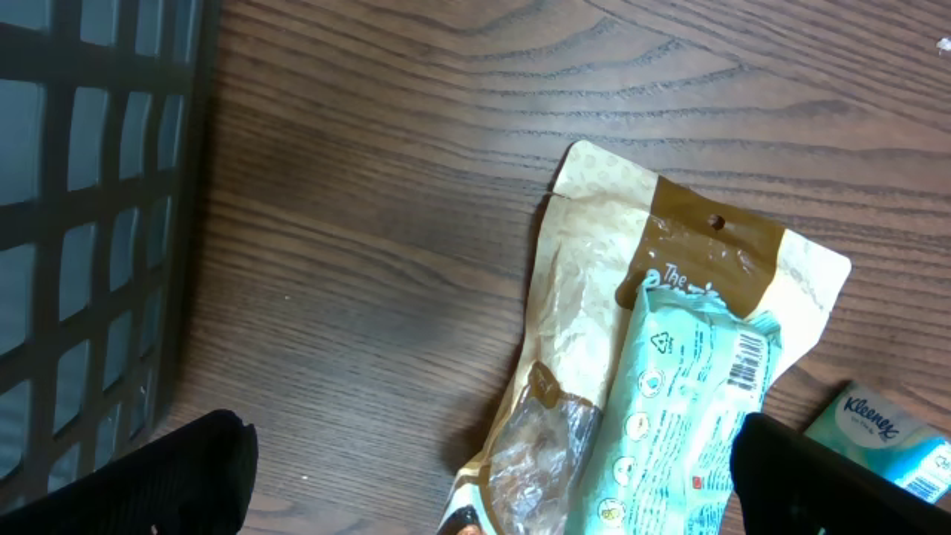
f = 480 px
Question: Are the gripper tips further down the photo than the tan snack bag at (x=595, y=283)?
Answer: yes

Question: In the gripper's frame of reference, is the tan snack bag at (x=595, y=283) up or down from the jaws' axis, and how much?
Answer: down by 2.7 cm

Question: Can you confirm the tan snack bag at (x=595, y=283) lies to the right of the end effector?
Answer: yes

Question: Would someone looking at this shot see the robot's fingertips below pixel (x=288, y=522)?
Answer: no

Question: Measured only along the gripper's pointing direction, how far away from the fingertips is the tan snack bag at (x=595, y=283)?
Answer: 11.7 cm

